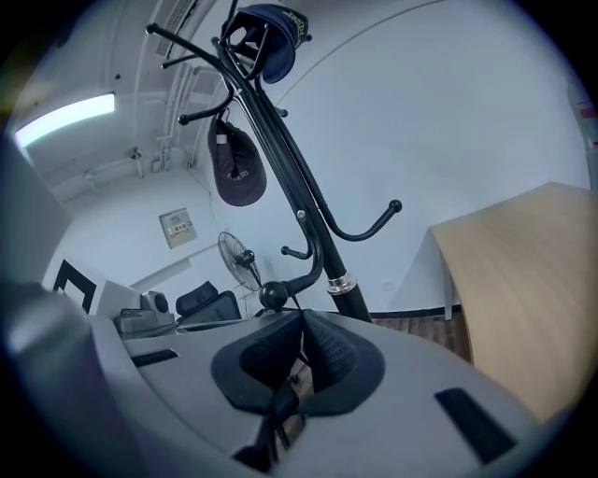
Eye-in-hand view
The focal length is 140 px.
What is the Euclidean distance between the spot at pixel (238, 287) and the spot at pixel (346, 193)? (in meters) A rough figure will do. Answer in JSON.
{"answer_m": 2.2}
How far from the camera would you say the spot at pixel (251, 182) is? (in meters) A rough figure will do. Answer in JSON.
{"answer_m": 0.4}
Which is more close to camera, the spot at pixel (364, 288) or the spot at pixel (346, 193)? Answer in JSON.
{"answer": "spot at pixel (346, 193)"}
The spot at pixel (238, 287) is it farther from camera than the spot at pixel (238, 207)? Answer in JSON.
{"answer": true}
